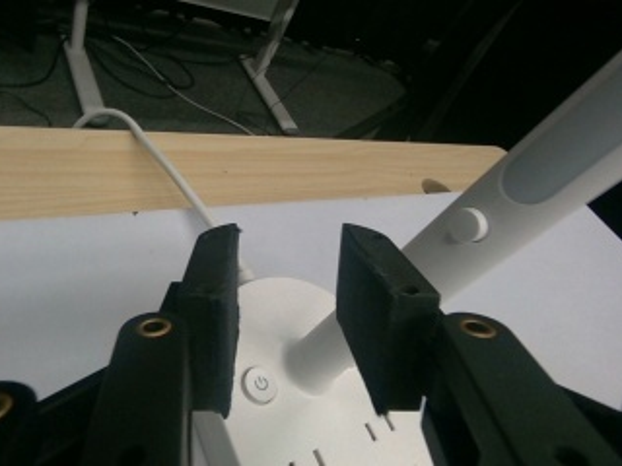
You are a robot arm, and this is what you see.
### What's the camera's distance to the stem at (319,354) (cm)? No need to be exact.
Around 17 cm

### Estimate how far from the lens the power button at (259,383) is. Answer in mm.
Around 181 mm

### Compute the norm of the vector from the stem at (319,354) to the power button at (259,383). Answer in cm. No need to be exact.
Around 3 cm

